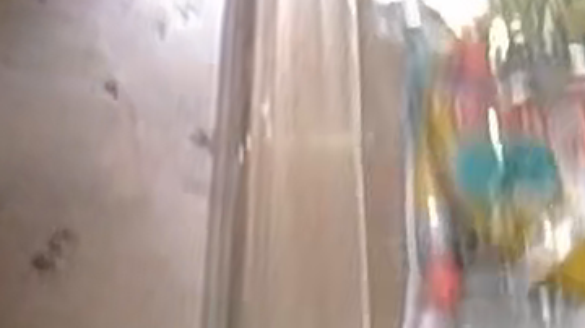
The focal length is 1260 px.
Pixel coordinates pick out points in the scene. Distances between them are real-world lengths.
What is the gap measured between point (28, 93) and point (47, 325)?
44.9 centimetres

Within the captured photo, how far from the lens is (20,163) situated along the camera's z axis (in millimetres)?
1861

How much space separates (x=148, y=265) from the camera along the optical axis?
5.443 ft

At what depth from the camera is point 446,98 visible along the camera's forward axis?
0.724 meters

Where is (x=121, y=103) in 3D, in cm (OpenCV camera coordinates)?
(-26.2, -9.3, 193.9)

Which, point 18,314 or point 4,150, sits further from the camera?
point 4,150

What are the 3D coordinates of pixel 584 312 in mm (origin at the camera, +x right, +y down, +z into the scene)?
(151, 77, 649)

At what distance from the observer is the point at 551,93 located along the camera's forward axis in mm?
728

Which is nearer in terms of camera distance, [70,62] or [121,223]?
[121,223]

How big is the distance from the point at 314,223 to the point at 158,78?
0.742 meters

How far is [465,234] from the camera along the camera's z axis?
0.677 meters

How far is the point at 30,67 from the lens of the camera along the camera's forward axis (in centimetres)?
199.9

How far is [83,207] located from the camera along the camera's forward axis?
1.736 meters

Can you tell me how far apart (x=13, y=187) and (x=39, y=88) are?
8.97 inches

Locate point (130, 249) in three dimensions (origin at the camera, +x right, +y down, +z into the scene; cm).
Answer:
(-21.3, 11.2, 167.7)

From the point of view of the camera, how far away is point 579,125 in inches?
28.11

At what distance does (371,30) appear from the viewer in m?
0.832

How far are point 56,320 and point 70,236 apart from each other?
0.116 metres

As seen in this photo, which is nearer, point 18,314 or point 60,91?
point 18,314

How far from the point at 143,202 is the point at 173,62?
1.138ft

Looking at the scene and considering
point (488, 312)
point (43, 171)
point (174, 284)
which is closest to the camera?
point (488, 312)

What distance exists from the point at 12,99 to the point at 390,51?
1.246m

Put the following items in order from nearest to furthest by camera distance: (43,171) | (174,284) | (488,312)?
(488,312)
(174,284)
(43,171)
